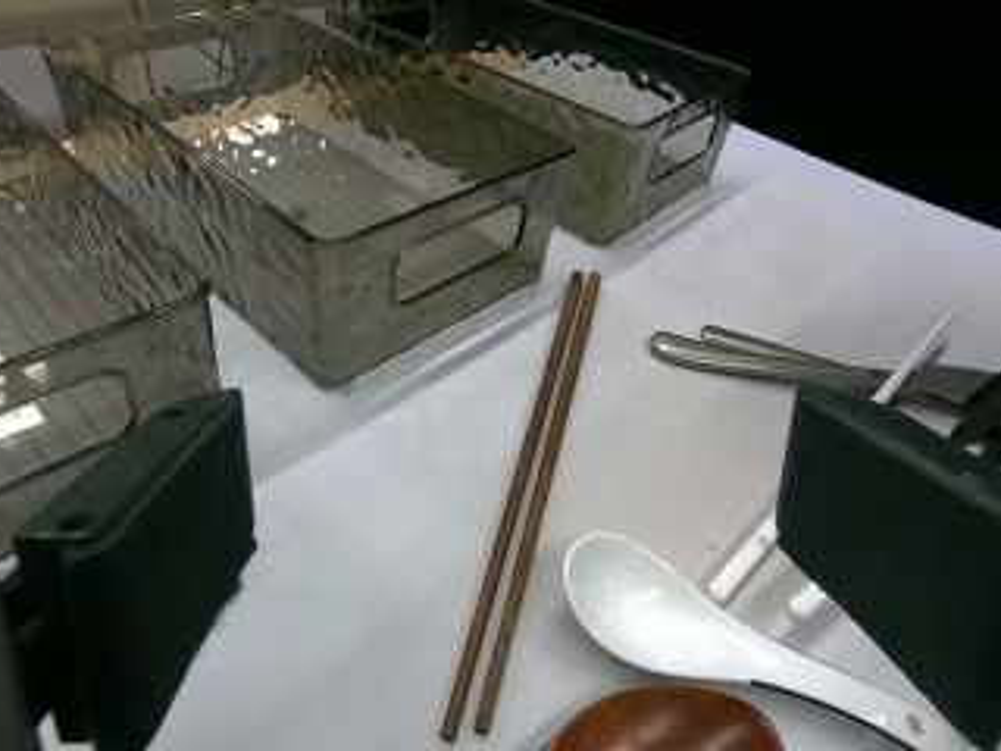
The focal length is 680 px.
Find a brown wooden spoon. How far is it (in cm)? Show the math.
Pixel: (670, 715)
Opposite edges: (574, 718), (767, 718)
Span in pixels = 767 - 574 = 193 px
Physical span ≈ 5.7 cm
Depth = focal length * physical span / span in pixels = 680 * 5.7 / 193 = 20.1 cm
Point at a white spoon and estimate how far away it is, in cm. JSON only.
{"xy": [645, 614], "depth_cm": 22.3}
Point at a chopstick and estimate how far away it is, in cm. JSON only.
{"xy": [580, 295], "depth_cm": 36.9}
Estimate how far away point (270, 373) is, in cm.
30.3
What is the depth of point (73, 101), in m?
0.368
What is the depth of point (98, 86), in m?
0.333
